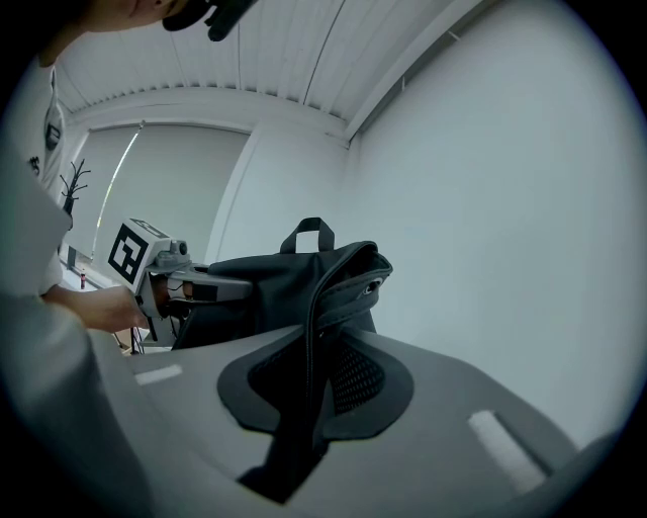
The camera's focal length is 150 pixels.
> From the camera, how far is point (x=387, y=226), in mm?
approx. 831 millimeters
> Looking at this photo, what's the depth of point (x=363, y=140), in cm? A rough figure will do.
approx. 138 centimeters
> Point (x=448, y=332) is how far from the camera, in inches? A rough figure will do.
approx. 16 inches
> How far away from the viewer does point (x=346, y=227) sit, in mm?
approx. 1318 millimeters
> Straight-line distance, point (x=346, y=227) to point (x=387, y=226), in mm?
approx. 521 millimeters
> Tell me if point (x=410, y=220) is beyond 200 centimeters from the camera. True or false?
false
